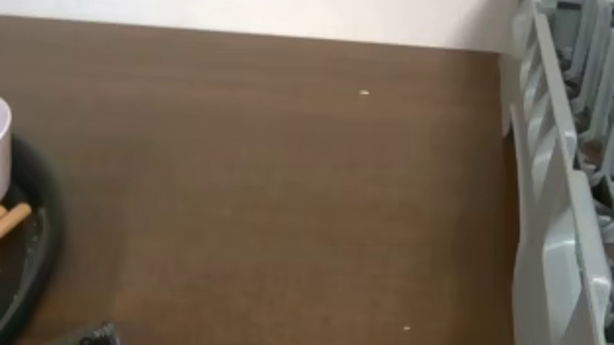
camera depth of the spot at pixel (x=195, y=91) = 54 cm.
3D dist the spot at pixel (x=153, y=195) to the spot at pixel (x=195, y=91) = 14 cm.
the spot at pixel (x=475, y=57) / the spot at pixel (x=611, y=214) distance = 26 cm.
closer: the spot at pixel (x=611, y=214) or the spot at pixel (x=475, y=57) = The spot at pixel (x=611, y=214).
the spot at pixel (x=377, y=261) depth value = 37 cm.
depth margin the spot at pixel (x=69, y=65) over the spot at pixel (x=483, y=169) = 15 cm.
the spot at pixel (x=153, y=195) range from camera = 43 cm.
